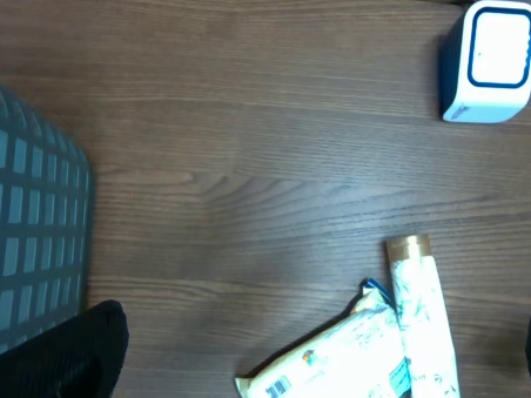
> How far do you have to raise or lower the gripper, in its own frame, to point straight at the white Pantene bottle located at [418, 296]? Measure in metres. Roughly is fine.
Go 0.21 m down.
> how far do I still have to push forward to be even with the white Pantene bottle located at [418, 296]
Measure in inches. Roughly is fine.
Roughly 10 in ahead of the tips.
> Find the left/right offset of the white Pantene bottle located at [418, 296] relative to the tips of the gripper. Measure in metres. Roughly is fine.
0.10 m to the right, approximately.
